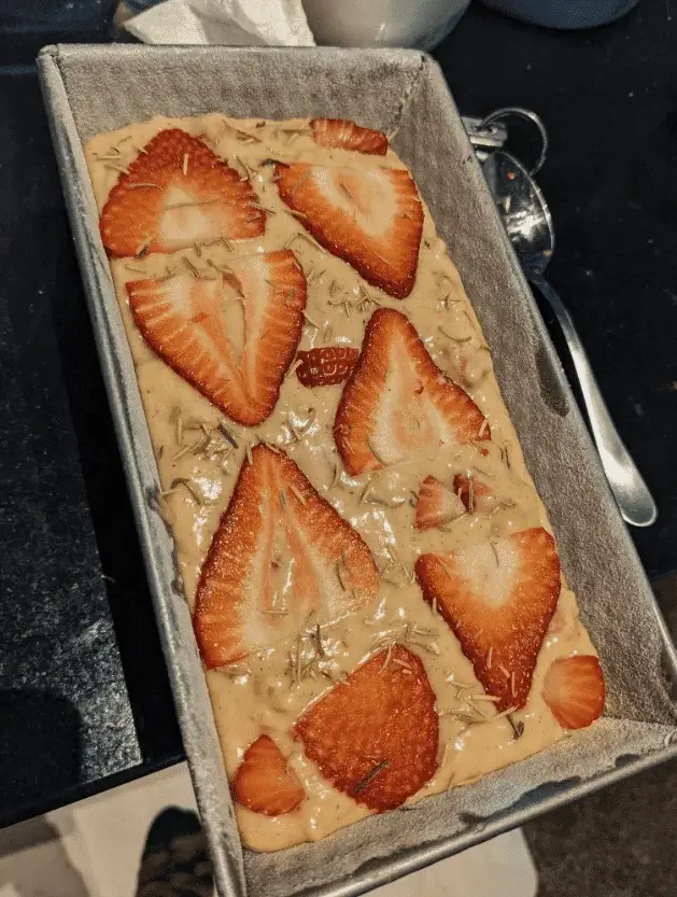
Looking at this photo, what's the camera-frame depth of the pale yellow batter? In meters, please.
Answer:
0.295 meters
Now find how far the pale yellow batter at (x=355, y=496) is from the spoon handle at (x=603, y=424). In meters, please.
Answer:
0.105 meters
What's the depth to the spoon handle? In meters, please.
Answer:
0.354 meters
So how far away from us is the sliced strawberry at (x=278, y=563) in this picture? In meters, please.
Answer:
0.281 meters
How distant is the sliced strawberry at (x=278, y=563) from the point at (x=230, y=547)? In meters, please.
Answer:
0.014 meters
